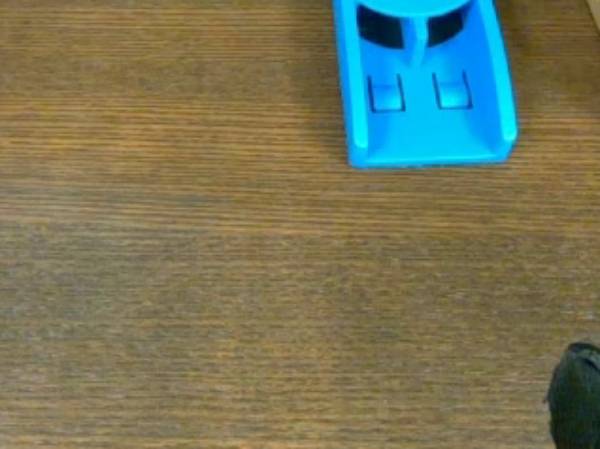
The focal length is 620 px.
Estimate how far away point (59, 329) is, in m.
0.185
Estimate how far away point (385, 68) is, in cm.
21.2
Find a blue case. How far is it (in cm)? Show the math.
Location: (429, 97)
Edge pixels: (336, 16), (492, 0)
Size in the image = √((492 - 336)² + (16 - 0)²) = 157 px
True size ≈ 5.3 cm
Depth = focal length · true size / size in the image = 620 · 5.3 / 157 = 20.9 cm
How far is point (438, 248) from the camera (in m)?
0.192
